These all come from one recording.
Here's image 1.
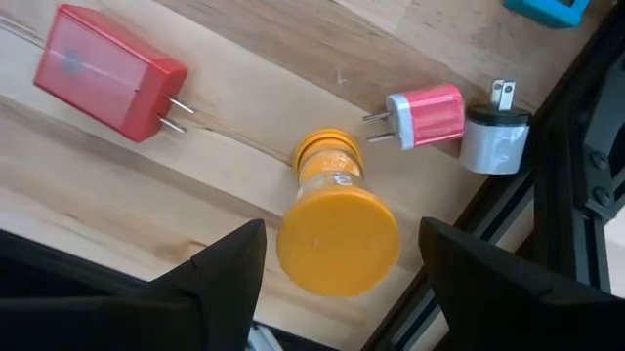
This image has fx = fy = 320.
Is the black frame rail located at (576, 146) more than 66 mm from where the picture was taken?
Yes.
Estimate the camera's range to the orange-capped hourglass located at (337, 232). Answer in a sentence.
The camera depth at the orange-capped hourglass located at (337, 232) is 103 mm.
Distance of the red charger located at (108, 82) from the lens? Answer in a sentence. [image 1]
The red charger located at (108, 82) has a depth from the camera of 155 mm.
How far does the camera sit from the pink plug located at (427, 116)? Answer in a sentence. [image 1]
Measured from the camera, the pink plug located at (427, 116) is 164 mm away.
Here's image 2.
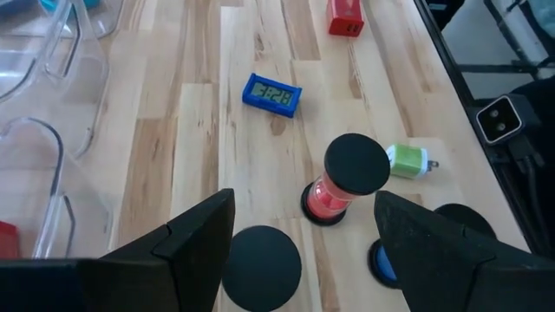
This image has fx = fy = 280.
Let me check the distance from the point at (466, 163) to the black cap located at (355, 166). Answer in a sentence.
The segment joining the point at (466, 163) and the black cap located at (355, 166) has a length of 214 mm.
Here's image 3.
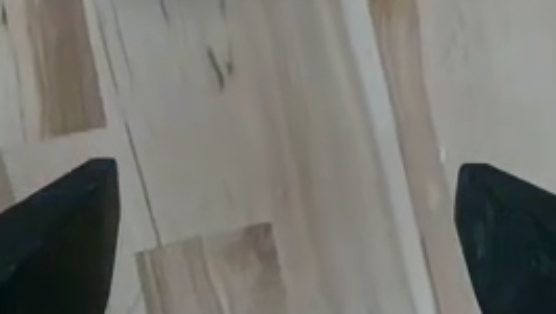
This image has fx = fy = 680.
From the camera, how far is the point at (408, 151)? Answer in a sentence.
The point at (408, 151) is at a depth of 218 mm.
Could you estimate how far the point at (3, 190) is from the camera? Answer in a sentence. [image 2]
The camera sees the point at (3, 190) at a depth of 251 mm.
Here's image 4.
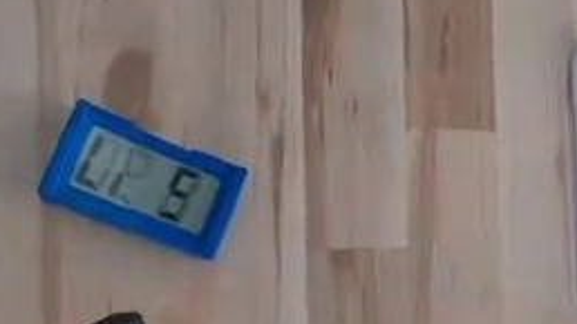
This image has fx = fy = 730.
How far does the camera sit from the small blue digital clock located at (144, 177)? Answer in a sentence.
The camera sees the small blue digital clock located at (144, 177) at a depth of 255 mm.
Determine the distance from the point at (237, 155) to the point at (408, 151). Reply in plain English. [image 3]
Straight-line distance, the point at (237, 155) to the point at (408, 151): 54 mm.
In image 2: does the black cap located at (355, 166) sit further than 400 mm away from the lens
No.
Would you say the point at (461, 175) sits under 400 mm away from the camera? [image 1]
Yes.
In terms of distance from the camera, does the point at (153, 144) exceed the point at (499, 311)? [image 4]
No.
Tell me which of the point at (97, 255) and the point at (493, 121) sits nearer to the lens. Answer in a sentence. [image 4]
Depth-wise, of the point at (97, 255) and the point at (493, 121), the nearer is the point at (97, 255).
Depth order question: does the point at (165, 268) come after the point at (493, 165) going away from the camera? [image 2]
No.
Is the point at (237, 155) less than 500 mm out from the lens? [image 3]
Yes.
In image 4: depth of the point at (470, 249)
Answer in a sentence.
The depth of the point at (470, 249) is 300 mm.
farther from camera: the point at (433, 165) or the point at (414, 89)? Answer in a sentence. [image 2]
Of the point at (433, 165) and the point at (414, 89), the one farther from the camera is the point at (414, 89).
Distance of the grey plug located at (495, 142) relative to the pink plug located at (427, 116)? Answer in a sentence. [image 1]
In the real scene, the pink plug located at (427, 116) and the grey plug located at (495, 142) are separated by 42 mm, point to point.
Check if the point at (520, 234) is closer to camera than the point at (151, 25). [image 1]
No.
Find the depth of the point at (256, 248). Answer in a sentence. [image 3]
The range from the camera to the point at (256, 248) is 216 mm.
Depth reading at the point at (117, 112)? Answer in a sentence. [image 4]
Seen from the camera, the point at (117, 112) lies at a depth of 267 mm.
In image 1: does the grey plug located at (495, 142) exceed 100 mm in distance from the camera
Yes.
